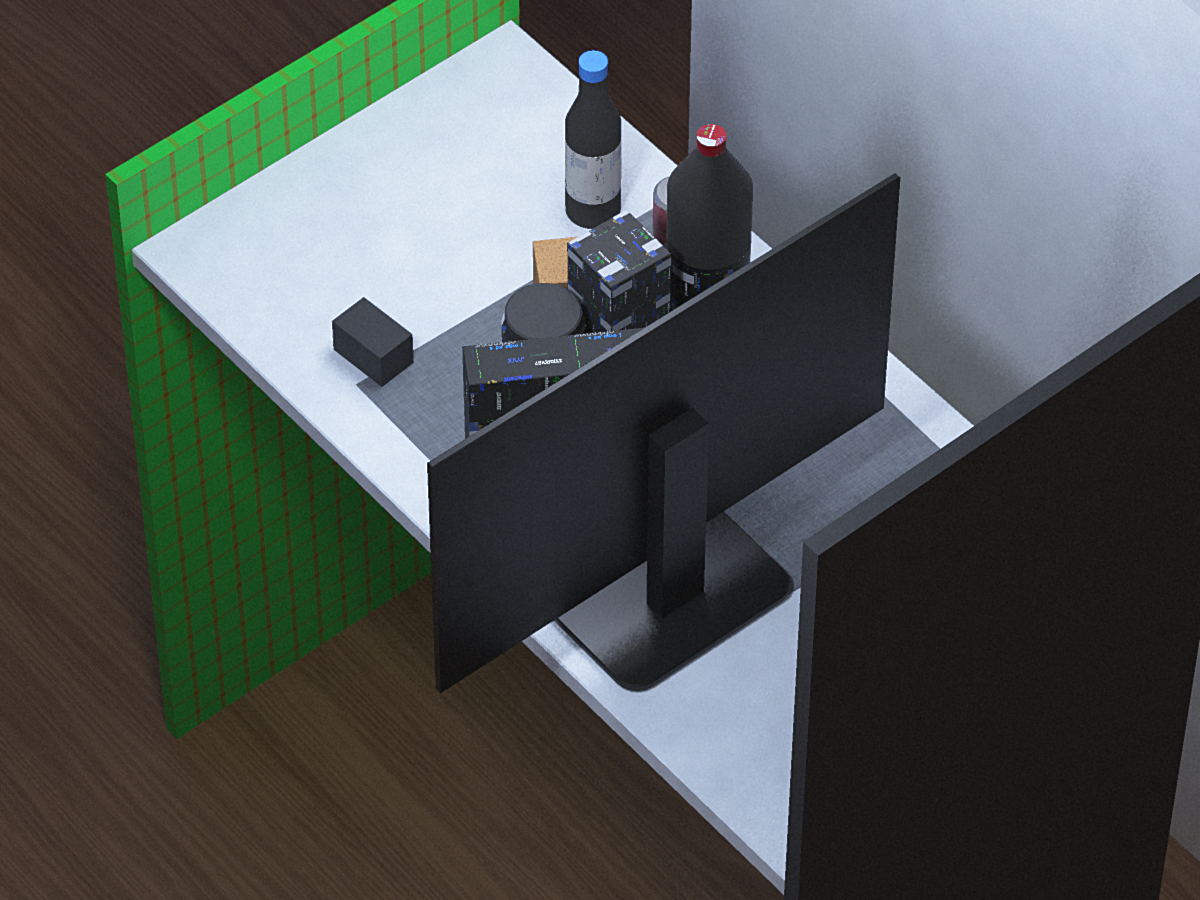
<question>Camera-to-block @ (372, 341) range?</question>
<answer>530 cm</answer>
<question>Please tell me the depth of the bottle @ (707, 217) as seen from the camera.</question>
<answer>516 cm</answer>
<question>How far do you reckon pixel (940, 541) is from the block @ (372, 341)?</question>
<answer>88 cm</answer>
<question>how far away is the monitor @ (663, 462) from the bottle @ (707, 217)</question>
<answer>34 cm</answer>
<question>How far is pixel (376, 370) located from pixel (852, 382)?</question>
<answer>52 cm</answer>
